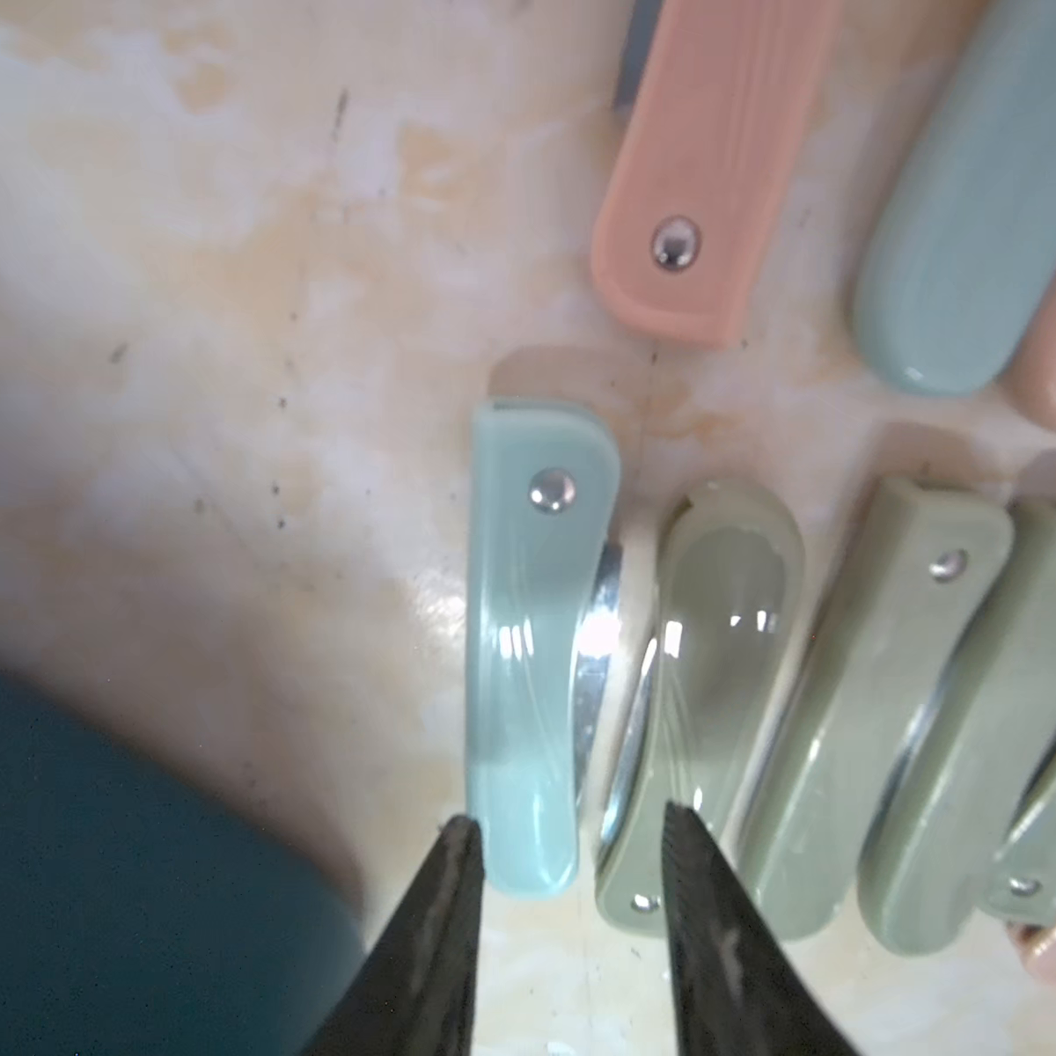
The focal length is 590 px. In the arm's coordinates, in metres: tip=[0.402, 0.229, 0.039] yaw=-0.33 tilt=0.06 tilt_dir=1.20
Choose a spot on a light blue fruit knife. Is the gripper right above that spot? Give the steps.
Light blue fruit knife: pixel (534, 641)
Spot straight below the gripper: (580, 770)
Error right in the picture ≈ -0.008 m
Error up in the picture ≈ 0.028 m
Picture right, in the arm's axes = (cos(yaw), sin(yaw)) = (cos(-0.33), sin(-0.33)) = (0.946, -0.324)
Picture up, in the arm's axes = (-sin(yaw), cos(yaw)) = (0.324, 0.946)
Move = error right * picture right + error up * picture up = -0.008 * (0.946, -0.324) + 0.028 * (0.324, 0.946) = (0.002, 0.029) m
Goal = tip + move = (0.402, 0.229) + (0.002, 0.029) = (0.404, 0.258) m
Length of the move = sqrt(0.002^2 + 0.029^2) = 0.029 m
Lined up (within 0.02 m)? 0.029 >= 0.02, so no
